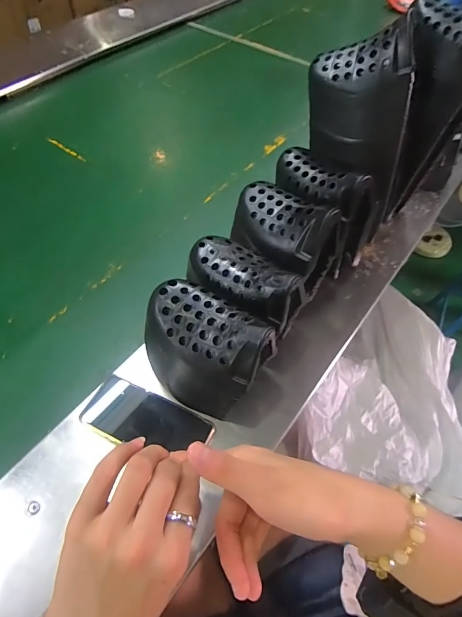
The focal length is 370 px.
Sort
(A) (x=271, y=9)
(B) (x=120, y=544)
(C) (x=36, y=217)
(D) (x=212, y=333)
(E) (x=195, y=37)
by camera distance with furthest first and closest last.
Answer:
1. (A) (x=271, y=9)
2. (E) (x=195, y=37)
3. (C) (x=36, y=217)
4. (D) (x=212, y=333)
5. (B) (x=120, y=544)

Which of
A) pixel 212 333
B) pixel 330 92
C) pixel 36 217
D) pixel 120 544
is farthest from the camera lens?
pixel 36 217

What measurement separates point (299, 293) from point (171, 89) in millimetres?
934

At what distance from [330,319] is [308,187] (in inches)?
8.00

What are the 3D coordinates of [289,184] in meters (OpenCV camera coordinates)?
(0.084, -0.177, 0.544)

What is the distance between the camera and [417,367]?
0.94 m

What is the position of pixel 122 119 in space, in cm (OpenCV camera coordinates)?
(-27.5, -47.5, 96.4)

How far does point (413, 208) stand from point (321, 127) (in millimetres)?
289

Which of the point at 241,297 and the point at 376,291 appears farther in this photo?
the point at 376,291

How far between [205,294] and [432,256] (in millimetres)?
1679

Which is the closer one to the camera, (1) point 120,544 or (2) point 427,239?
(1) point 120,544

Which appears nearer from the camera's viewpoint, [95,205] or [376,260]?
[376,260]

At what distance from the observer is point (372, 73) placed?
49.0 centimetres

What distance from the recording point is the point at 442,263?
5.723 ft

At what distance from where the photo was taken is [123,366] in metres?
0.52

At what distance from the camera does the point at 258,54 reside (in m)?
1.23

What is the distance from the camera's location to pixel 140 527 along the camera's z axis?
19.9 cm

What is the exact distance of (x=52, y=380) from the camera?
54.7 centimetres

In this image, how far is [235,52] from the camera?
1248mm

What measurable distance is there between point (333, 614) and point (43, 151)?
1022 mm

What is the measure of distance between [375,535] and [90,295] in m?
0.54

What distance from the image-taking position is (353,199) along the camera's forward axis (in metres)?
0.49

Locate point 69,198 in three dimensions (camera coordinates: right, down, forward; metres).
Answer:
(-0.342, -0.230, 0.795)
